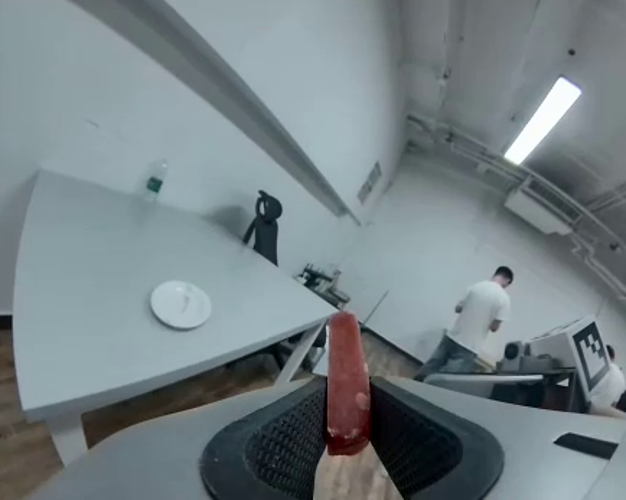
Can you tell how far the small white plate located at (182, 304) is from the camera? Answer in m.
0.428 meters
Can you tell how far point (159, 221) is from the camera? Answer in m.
0.811 meters
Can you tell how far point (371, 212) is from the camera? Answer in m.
3.500 meters
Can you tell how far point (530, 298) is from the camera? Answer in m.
2.297 meters
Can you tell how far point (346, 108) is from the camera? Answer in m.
1.653 meters
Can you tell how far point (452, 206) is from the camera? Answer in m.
3.008 meters
